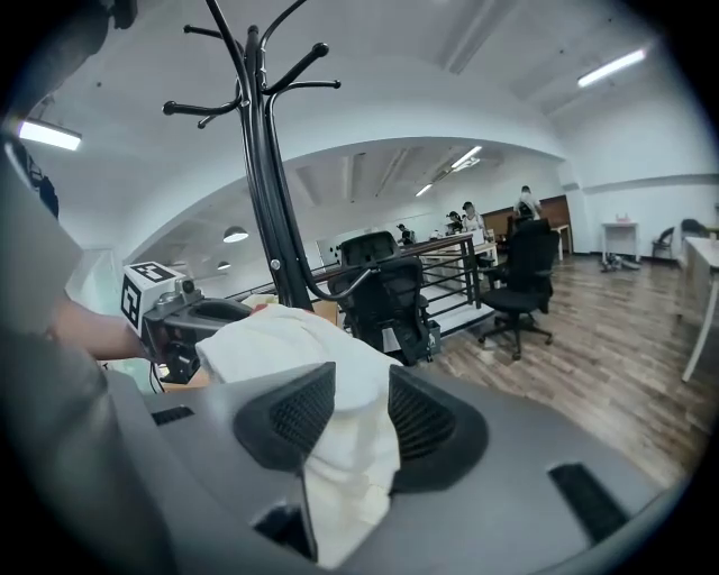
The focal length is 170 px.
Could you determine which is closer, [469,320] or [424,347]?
[424,347]

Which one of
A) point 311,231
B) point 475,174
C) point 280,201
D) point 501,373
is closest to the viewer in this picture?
point 280,201

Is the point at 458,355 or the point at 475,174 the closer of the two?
the point at 458,355

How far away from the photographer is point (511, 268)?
138.3 cm

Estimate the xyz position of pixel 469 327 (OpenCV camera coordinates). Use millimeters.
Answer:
(1196, 465, 1702)

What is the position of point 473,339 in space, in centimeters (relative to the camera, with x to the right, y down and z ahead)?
(110.8, 53.6, 148.0)

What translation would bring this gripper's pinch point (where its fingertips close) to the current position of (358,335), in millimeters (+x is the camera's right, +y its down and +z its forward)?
(-14, 235, 864)

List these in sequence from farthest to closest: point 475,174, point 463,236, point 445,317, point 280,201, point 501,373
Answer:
point 475,174 > point 445,317 > point 463,236 > point 501,373 > point 280,201

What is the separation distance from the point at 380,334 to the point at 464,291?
170.0cm

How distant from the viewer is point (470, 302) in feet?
6.387

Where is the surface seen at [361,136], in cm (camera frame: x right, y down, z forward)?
(-1.4, -144.1, 132.1)

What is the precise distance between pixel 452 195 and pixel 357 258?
559.2 cm

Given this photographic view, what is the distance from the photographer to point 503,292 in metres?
1.272

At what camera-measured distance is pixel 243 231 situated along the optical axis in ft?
9.315

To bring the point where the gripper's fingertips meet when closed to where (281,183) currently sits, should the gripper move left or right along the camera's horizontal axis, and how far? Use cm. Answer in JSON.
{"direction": "left", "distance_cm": 10.2}

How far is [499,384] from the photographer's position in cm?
89.9

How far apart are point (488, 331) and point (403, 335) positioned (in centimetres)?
103.2

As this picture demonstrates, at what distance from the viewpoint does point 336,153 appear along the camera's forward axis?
142.0 centimetres

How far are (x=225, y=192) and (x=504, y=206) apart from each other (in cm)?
606.4

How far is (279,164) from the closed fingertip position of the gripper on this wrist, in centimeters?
26.1

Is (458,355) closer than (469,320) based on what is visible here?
Yes

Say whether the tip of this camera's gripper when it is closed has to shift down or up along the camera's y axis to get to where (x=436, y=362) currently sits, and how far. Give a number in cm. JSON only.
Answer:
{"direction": "down", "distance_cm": 63.4}

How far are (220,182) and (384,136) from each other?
166.5cm

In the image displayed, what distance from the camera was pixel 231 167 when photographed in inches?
47.17

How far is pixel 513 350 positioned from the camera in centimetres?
110.8

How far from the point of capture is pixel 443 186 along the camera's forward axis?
4.793m

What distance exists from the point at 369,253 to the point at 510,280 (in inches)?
61.00
